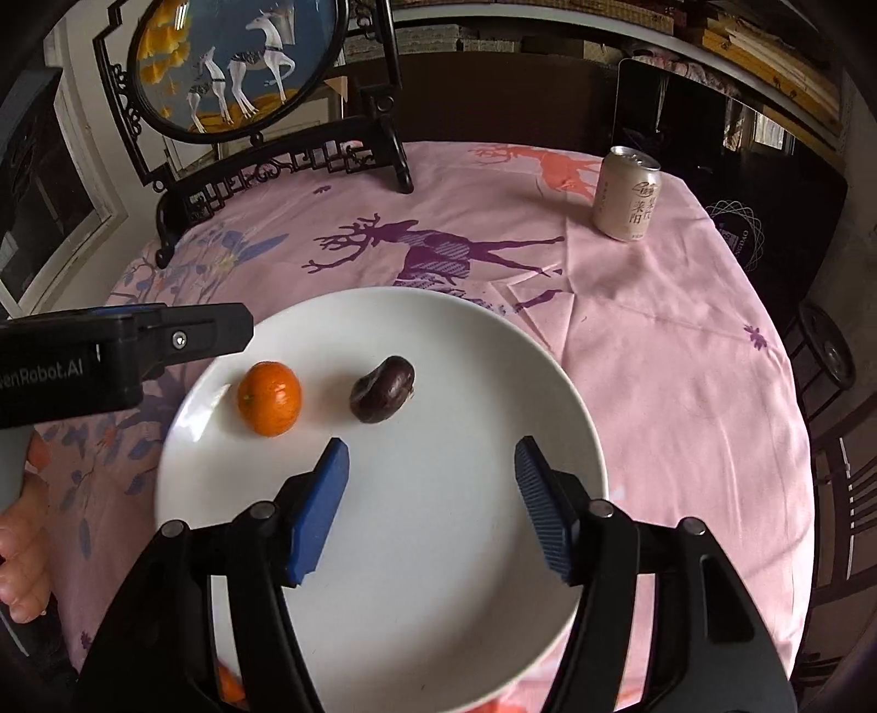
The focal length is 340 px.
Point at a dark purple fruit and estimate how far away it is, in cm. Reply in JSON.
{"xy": [382, 390], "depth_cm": 18.1}
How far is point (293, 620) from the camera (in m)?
0.128
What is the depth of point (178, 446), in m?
0.166
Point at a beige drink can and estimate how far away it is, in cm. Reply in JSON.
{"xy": [628, 195], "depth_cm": 25.2}
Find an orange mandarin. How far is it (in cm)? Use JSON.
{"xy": [270, 398], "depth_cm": 17.4}
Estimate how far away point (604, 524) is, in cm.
6.6
